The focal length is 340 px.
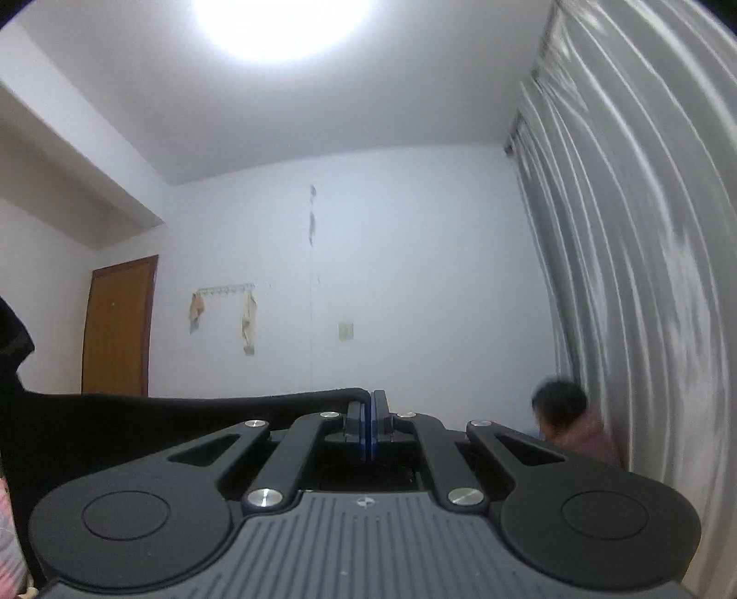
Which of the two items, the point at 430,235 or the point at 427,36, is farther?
the point at 430,235

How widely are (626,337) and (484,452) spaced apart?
4.224 feet

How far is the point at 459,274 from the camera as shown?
1.895 meters

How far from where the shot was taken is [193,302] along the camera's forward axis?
6.838 feet

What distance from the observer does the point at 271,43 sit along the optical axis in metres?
1.257

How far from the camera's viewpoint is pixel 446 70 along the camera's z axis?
4.730 ft

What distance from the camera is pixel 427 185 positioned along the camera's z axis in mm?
2058

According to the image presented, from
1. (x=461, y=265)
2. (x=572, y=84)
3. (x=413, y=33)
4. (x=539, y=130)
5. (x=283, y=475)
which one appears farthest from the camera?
(x=461, y=265)

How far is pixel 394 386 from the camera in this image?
5.952 feet

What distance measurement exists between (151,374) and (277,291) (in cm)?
108.3

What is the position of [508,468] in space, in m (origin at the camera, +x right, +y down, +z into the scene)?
(0.030, 0.032, 0.063)

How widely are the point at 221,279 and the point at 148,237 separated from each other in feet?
2.906

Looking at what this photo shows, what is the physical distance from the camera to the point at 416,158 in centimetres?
212.0

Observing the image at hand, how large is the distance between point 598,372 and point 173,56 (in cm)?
256.7

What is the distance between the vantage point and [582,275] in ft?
4.334

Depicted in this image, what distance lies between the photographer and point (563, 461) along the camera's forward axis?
0.210 ft

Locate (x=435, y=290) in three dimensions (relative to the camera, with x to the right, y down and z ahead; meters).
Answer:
(0.384, -0.144, 1.897)

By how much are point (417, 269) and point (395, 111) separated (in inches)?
38.56

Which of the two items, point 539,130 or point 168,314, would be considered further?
point 168,314

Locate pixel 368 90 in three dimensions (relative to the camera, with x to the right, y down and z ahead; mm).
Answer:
(14, -1263, 1627)

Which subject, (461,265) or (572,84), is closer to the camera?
(572,84)

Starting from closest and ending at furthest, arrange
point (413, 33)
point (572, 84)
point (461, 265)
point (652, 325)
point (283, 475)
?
point (283, 475)
point (652, 325)
point (572, 84)
point (413, 33)
point (461, 265)

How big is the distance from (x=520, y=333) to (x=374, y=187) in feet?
4.146
